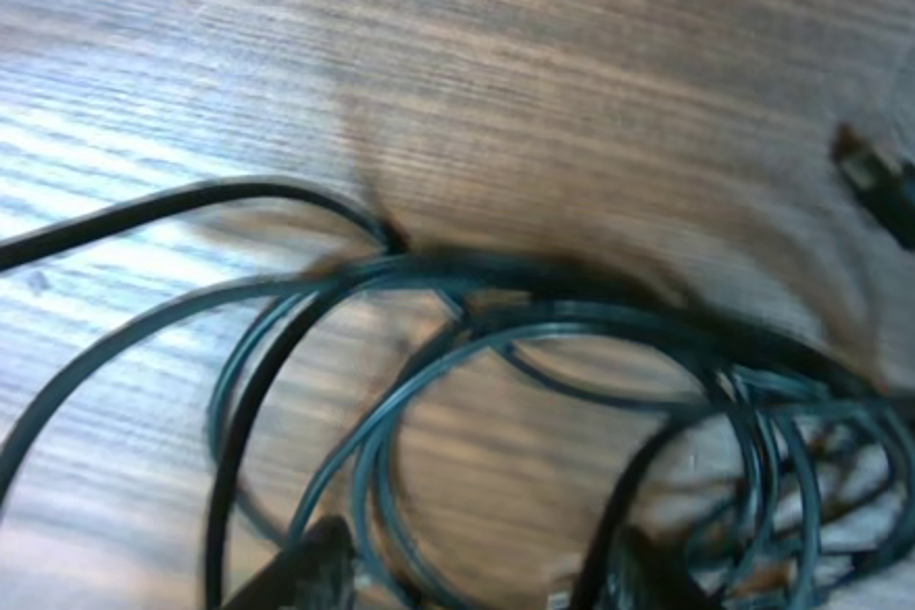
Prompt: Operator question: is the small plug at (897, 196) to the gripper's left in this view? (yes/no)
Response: no

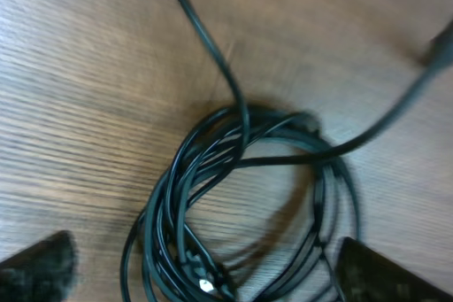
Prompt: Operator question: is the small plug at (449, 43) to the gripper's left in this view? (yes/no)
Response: no

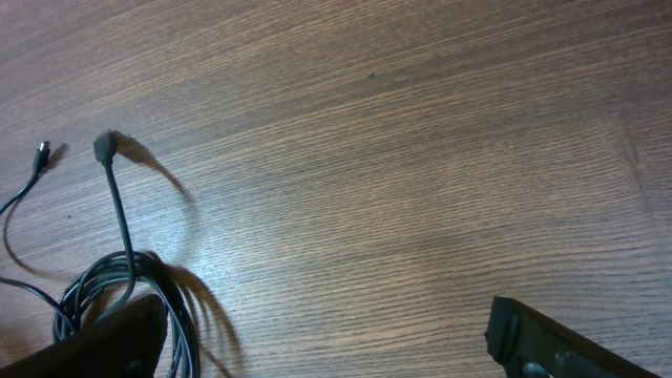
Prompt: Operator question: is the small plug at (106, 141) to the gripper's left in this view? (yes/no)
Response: yes

